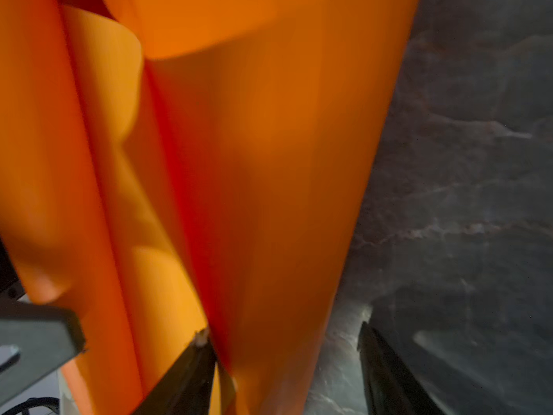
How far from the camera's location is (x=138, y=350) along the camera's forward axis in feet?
0.402

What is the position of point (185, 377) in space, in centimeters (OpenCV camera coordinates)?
(-2.4, 4.2, 7.3)

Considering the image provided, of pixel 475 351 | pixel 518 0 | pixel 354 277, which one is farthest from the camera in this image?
pixel 354 277

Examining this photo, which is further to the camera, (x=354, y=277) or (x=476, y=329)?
(x=354, y=277)

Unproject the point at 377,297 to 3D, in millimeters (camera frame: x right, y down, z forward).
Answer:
(37, 31, 97)

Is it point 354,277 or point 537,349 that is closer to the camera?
point 537,349

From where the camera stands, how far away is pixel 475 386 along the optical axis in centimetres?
8.1

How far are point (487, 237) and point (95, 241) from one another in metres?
0.131

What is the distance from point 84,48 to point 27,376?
10.0 cm

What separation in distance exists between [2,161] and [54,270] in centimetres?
3.5

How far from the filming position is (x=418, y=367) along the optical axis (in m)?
0.092

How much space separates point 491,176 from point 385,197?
2.9 cm

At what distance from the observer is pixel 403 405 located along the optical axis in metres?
0.063

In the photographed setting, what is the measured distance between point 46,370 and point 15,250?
0.037 m

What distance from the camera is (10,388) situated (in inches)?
3.54

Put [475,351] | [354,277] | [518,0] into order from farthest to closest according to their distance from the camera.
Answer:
[354,277] > [475,351] > [518,0]

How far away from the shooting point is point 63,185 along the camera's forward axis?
0.301ft

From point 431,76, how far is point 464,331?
73mm

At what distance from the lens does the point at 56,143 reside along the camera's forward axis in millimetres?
88

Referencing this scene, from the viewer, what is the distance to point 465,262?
0.252 ft

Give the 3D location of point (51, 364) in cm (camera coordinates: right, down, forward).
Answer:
(-7.2, 4.7, 9.1)

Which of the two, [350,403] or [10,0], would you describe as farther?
[350,403]

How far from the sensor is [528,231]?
6.6cm
